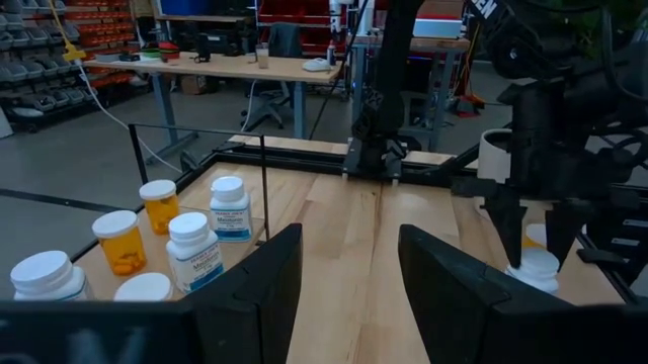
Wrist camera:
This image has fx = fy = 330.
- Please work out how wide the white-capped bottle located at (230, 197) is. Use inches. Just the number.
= 1.8
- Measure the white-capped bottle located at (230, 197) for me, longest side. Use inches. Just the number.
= 3.5
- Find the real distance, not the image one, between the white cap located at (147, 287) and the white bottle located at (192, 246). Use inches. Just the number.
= 2.5
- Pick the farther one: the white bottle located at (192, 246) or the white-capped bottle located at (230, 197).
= white-capped bottle
